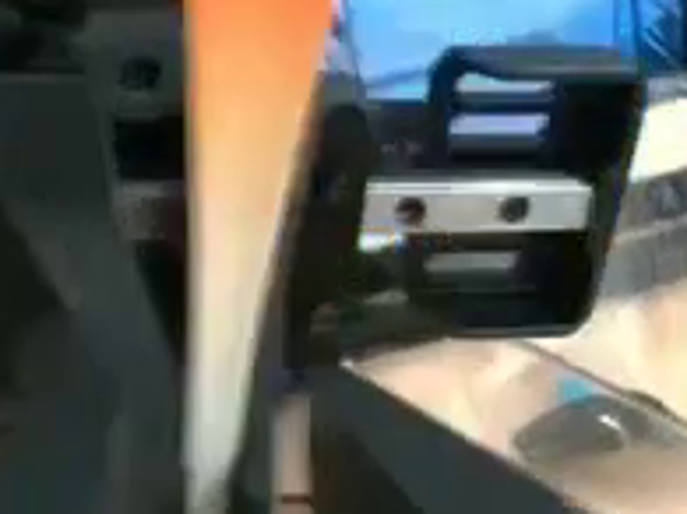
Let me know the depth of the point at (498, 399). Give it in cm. roughly 54.6 centimetres
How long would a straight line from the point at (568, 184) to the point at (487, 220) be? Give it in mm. roughly 17 millimetres
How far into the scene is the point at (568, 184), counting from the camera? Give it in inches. roughly 8.9 inches
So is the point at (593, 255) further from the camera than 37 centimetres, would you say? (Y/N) N
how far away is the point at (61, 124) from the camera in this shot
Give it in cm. roughly 17.7 centimetres
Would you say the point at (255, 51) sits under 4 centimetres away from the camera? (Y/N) N
